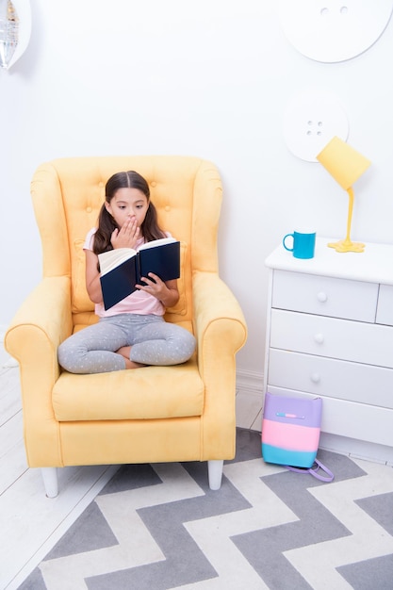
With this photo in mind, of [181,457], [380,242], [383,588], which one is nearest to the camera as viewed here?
[383,588]

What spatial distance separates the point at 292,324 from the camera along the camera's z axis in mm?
2016

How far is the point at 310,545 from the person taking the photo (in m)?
1.69

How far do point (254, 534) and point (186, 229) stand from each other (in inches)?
41.6

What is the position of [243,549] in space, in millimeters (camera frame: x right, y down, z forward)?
(129, 697, 1672)

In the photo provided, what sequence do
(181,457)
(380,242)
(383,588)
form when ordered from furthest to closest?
(380,242) → (181,457) → (383,588)

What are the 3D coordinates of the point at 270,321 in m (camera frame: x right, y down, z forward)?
(0.25, 0.09, 2.04)

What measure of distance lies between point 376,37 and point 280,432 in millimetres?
1305

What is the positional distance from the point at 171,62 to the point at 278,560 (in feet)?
5.61

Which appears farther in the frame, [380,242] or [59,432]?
[380,242]

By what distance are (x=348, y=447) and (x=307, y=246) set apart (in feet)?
2.33

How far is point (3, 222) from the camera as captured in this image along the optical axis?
276cm

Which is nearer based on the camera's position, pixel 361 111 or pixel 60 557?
pixel 60 557

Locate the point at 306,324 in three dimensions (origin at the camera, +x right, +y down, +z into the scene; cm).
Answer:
(36, 10, 200)

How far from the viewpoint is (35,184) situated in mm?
2125

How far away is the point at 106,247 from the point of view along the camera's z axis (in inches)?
81.0

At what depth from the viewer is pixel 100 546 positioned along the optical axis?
1.68m

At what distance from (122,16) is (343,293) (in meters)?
1.31

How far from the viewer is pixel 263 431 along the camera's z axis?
202 centimetres

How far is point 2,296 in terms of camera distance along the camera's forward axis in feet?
9.51

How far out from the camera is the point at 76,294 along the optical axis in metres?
2.14

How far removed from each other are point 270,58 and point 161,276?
0.86m

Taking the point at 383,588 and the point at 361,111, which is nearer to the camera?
the point at 383,588
